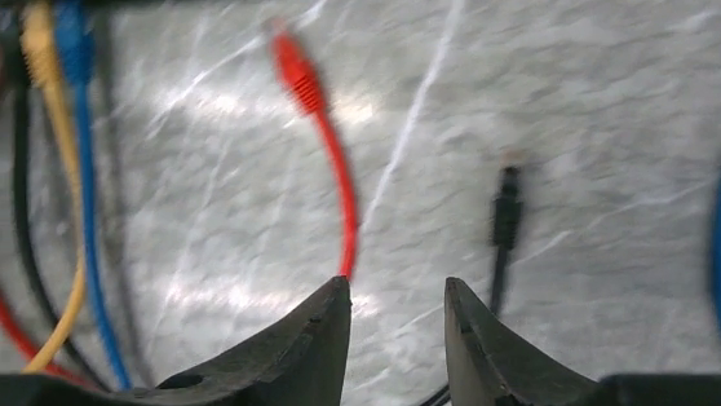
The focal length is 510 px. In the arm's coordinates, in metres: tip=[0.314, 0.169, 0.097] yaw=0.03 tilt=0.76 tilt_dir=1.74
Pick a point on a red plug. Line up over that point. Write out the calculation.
Red plug: pixel (295, 67)
Where the gripper would land: (429, 245)
Gap right in the image ≈ -0.057 m
Gap up in the image ≈ 0.079 m
Image right, in the arm's axes = (cos(yaw), sin(yaw)) = (cos(0.03), sin(0.03)) = (1.000, 0.030)
Image up, in the arm's axes = (-sin(yaw), cos(yaw)) = (-0.030, 1.000)
Move = gap right × image right + gap up × image up = -0.057 × (1.000, 0.030) + 0.079 × (-0.030, 1.000) = (-0.059, 0.077) m
Target = tip + move = (0.314, 0.169) + (-0.059, 0.077) = (0.255, 0.246) m
Length of the move = √((-0.059)² + 0.077²) = 0.097 m
Lined up before the move (within 0.02 m)? 0.097 ≥ 0.02, so no
